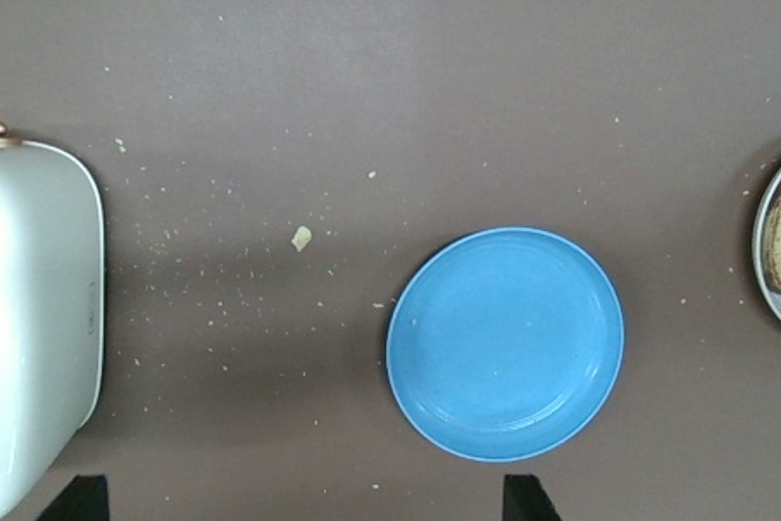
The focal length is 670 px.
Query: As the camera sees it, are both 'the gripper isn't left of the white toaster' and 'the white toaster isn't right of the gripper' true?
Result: Yes.
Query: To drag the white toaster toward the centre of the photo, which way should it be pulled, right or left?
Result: Right.
